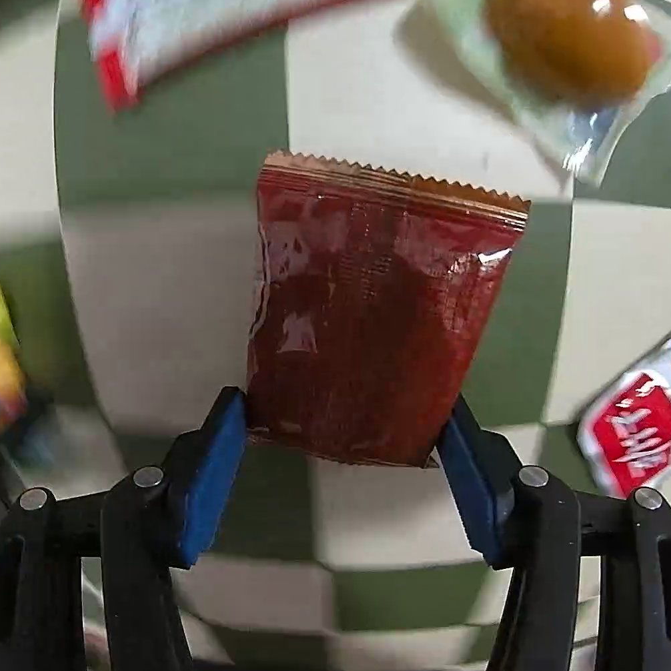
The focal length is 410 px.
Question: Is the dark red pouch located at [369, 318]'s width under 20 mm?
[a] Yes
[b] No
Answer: [b] No

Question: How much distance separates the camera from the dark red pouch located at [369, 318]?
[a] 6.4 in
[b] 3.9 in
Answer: [b] 3.9 in

